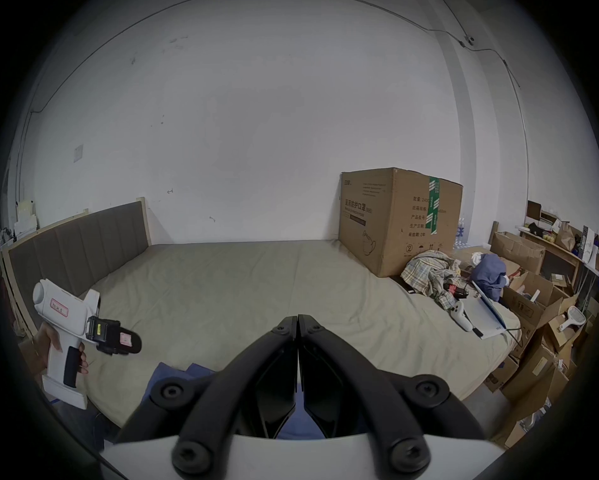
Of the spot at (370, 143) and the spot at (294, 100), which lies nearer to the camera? The spot at (294, 100) is the nearer one.
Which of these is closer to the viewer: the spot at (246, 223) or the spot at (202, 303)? The spot at (202, 303) is in front.
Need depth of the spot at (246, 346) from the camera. The camera is 16.1 in from the spot at (246, 346).
